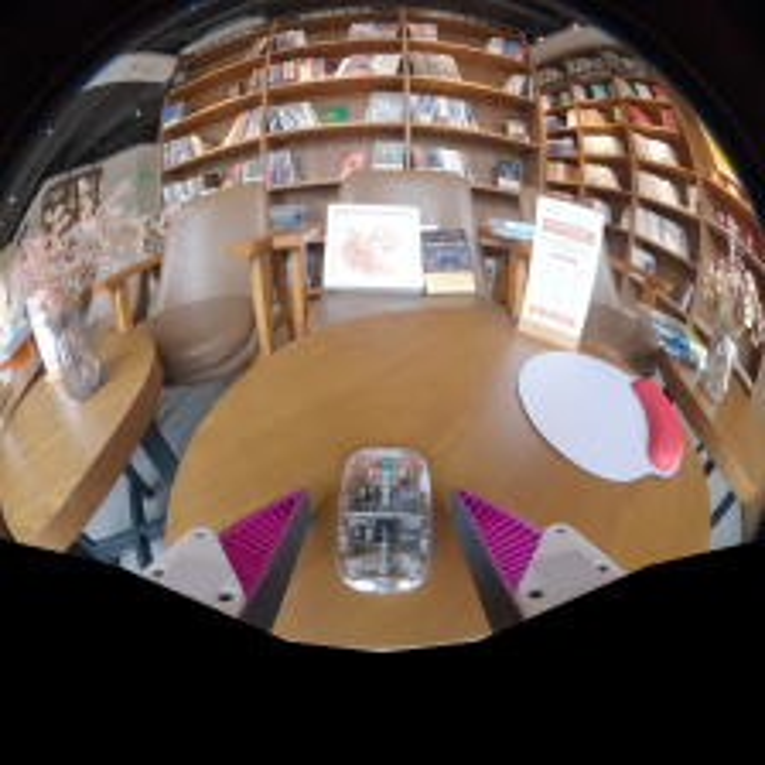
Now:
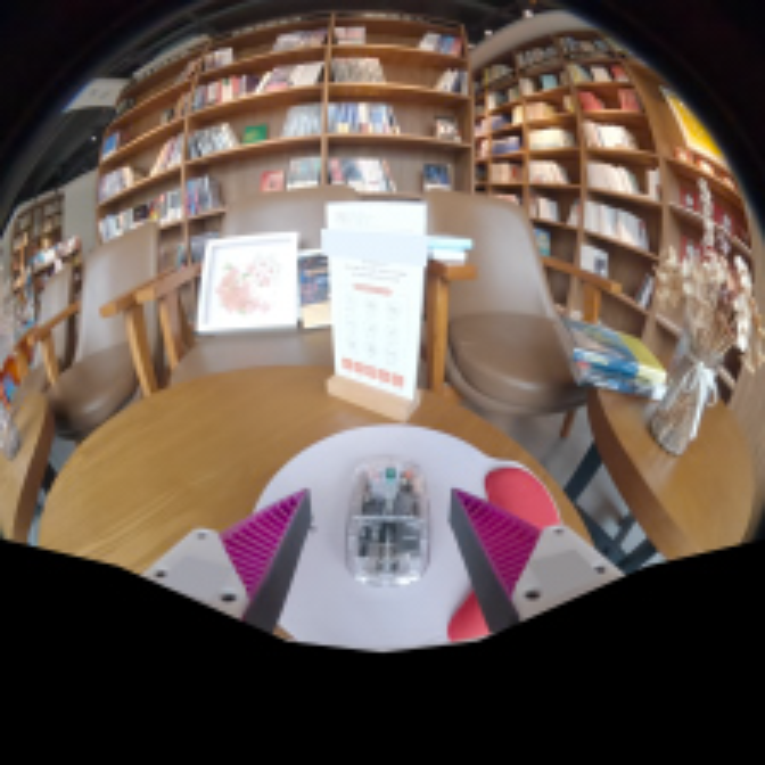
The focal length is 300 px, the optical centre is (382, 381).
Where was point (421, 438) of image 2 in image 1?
[589, 361]
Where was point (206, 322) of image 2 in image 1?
[332, 278]
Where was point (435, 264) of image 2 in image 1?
hidden
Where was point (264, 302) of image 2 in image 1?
[389, 266]
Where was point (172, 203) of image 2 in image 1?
[249, 173]
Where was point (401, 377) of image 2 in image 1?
[573, 320]
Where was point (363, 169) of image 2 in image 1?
[444, 158]
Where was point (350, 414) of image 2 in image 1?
[538, 344]
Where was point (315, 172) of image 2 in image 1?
[401, 156]
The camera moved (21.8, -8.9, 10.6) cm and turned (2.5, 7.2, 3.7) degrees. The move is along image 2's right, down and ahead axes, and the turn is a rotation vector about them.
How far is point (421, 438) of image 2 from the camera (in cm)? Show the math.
In image 1: (589, 361)
Lens distortion: too large to triangulate
Depth ≈ 30.0 cm
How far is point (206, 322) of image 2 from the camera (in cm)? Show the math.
In image 1: (332, 278)
Lens distortion: too large to triangulate
Depth ≈ 72.1 cm
